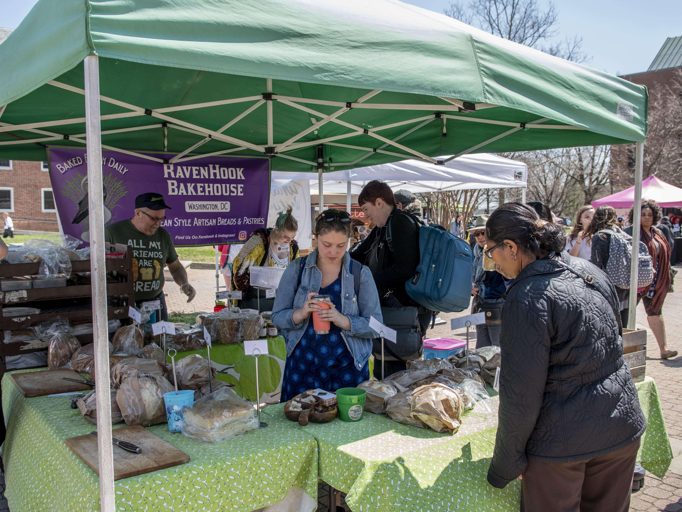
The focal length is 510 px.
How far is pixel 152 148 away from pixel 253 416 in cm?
358

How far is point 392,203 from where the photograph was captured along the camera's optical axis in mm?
3785

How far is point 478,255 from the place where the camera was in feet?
16.6

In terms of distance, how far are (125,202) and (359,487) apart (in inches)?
157

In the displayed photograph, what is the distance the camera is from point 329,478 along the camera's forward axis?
201 cm

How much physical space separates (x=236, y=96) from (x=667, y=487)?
13.2ft

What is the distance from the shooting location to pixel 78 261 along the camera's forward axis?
3.34 m

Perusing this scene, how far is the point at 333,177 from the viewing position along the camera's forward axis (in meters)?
8.66

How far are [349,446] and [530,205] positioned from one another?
101 inches

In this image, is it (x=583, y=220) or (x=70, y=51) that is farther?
(x=583, y=220)

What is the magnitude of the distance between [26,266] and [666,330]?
9.24 meters

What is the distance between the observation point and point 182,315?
953 cm

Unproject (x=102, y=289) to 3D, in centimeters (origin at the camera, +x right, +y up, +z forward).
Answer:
(-79, -11, 169)

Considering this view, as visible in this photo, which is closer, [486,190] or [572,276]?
[572,276]

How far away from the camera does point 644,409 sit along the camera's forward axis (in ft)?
9.77

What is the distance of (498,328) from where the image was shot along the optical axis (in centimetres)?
463

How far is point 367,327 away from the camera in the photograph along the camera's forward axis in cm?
276

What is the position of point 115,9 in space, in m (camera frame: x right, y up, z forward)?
(-0.68, 0.75, 1.55)

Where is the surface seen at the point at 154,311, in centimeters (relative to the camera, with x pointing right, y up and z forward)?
(-148, -44, 407)

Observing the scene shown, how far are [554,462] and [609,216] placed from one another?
4360 mm

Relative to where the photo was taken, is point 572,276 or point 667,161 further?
point 667,161

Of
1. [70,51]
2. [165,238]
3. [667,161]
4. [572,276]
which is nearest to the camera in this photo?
[70,51]

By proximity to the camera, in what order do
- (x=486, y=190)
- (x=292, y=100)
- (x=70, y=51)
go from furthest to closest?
(x=486, y=190) > (x=292, y=100) > (x=70, y=51)
